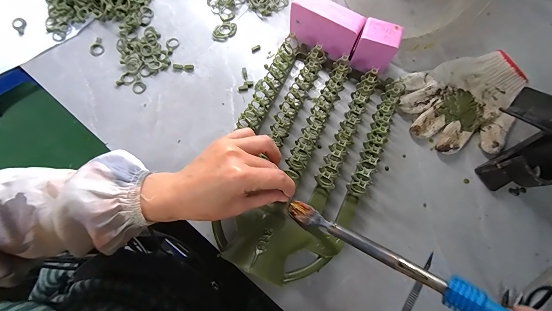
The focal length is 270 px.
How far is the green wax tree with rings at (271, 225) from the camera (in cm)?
36.3
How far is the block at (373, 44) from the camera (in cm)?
40.5
